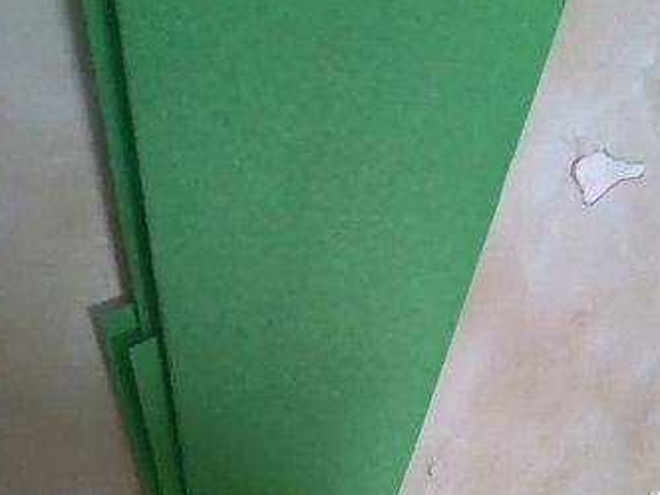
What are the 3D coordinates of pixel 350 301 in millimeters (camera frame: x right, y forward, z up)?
(2, 78, -5)

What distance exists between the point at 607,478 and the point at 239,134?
95 millimetres

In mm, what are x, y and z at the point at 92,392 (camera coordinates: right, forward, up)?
(-20, 66, -12)

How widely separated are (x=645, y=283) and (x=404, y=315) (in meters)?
0.054

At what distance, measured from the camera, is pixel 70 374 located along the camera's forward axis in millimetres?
64

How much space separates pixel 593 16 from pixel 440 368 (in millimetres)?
45

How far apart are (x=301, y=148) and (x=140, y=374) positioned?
0.024m

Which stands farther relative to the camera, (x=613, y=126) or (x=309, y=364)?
(x=613, y=126)

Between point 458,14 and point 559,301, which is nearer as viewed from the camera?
point 458,14

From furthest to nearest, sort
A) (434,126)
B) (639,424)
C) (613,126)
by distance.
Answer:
(639,424) > (613,126) > (434,126)

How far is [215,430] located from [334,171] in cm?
2.6

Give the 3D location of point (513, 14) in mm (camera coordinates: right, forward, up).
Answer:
(19, 83, 23)

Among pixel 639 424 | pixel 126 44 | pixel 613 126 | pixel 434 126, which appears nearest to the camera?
pixel 126 44

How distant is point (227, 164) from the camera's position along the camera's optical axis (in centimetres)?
6.6

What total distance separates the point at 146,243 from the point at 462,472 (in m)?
0.058

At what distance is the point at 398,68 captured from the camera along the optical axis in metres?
0.074

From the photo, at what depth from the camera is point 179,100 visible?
0.204 feet

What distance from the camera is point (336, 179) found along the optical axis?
73mm

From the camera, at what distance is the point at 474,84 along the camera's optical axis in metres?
0.081

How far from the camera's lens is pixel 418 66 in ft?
0.249

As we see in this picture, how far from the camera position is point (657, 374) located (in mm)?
129

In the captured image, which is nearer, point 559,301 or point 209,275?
point 209,275

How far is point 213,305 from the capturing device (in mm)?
68
